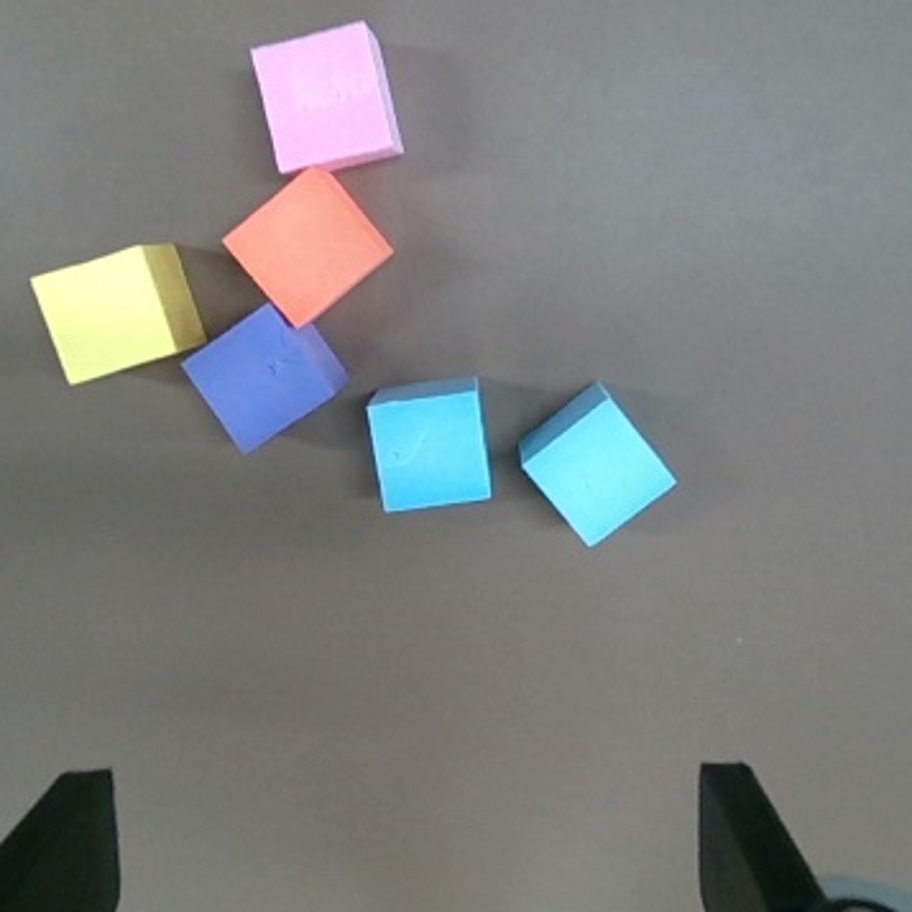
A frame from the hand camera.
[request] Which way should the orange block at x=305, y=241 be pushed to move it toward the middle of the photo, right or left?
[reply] right
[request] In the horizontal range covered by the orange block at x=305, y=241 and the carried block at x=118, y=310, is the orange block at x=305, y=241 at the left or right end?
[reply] right
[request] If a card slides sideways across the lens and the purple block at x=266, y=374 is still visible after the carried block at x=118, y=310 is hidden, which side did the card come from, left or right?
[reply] left
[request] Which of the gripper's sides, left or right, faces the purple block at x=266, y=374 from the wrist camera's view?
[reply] left
